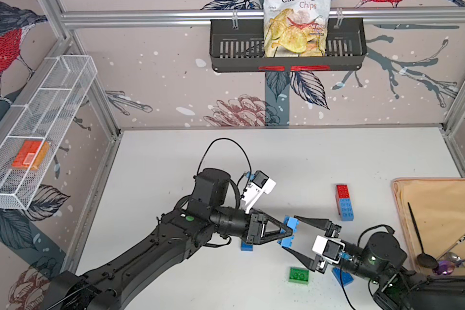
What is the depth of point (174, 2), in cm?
92.3
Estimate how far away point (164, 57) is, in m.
1.085
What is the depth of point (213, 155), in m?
0.662
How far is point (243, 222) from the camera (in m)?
0.709
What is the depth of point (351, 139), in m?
1.210
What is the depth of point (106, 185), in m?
1.087
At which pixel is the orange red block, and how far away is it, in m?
(30, 155), 0.725 m
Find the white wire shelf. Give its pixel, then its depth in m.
(31, 131), 0.799 m
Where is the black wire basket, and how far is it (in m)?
(236, 45), 0.963 m
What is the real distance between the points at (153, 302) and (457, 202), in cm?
88.1
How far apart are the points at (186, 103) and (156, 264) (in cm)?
76.4
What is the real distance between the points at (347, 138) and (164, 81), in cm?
63.6
